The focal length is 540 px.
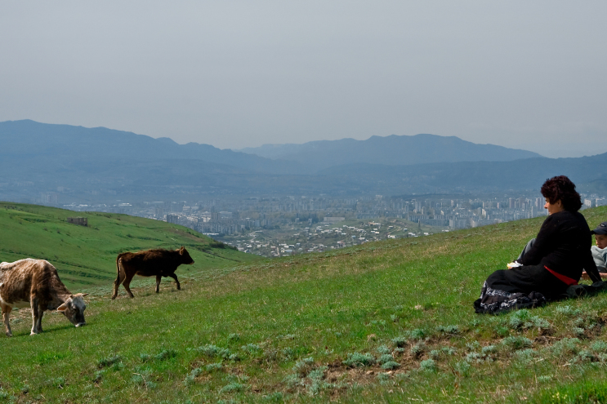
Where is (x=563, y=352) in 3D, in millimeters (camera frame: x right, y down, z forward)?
(4709, 2743, 9628)

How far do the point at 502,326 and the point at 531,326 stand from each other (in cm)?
59

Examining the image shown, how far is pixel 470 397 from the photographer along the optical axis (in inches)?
313

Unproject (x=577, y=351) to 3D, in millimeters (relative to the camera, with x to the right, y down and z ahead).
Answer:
(4960, 2713, 9613)

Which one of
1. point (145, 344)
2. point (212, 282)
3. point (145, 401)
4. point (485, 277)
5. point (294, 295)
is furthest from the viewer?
point (212, 282)

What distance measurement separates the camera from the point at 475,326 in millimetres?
12195

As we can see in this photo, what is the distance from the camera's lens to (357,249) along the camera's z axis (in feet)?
161

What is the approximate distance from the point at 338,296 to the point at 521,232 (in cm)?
2269

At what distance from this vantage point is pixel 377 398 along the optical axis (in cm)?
884

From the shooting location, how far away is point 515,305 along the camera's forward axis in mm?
12881

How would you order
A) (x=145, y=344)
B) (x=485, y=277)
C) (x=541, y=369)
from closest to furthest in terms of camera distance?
1. (x=541, y=369)
2. (x=145, y=344)
3. (x=485, y=277)

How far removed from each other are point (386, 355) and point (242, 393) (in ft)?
10.2

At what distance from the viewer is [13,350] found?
19.1 meters

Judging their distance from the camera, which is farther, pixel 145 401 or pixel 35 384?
pixel 35 384

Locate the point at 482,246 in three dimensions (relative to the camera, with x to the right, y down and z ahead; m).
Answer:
(11.40, 2.82, 34.04)

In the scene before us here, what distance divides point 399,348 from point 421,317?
2632 millimetres

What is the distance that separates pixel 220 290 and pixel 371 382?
22228mm

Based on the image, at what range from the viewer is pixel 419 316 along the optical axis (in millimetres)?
14715

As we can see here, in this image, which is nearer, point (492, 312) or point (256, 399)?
point (256, 399)

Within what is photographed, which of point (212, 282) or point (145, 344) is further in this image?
point (212, 282)

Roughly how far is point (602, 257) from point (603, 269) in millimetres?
366

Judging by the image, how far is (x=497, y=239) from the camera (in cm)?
3628

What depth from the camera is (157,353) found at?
1484 centimetres
